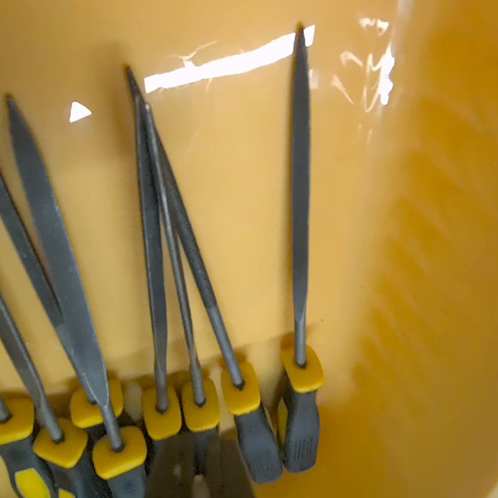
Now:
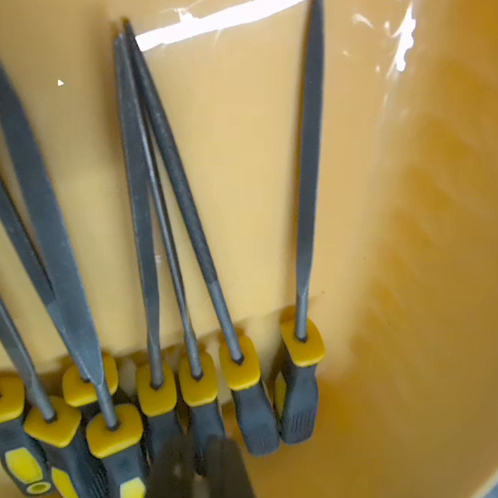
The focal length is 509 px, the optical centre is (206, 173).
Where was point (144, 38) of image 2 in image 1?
[146, 82]
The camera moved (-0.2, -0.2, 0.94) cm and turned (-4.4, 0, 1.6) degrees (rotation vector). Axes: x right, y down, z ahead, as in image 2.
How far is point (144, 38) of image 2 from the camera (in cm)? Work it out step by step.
Same point in image 1: (146, 82)
Lens distortion: small, but non-square pixels can throw off triangulation
Depth ≈ 10.3 cm
